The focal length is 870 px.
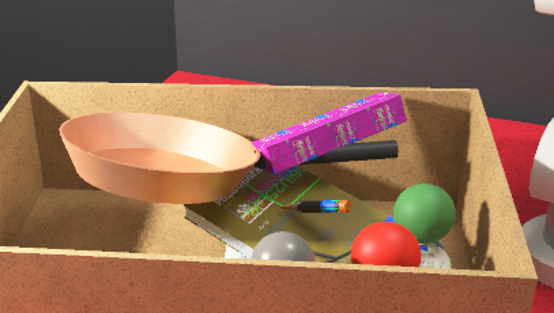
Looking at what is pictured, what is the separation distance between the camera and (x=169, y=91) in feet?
3.819

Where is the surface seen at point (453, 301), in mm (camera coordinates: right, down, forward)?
(160, 133, 817)

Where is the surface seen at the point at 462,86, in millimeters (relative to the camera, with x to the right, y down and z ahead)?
(299, -114, 1481)

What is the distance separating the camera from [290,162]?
104.4 centimetres

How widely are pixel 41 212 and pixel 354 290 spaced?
549mm

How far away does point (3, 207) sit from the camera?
1.086m

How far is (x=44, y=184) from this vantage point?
4.092 ft

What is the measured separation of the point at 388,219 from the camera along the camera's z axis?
3.427 ft

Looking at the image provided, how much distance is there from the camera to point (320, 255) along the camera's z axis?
97.2cm

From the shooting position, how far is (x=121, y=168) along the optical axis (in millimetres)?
923

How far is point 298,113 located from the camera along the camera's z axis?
46.04 inches

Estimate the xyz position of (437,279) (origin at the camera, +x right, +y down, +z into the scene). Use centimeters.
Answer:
(14.3, 11.1, 80.6)

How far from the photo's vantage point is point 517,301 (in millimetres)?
812

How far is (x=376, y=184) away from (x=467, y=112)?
154mm
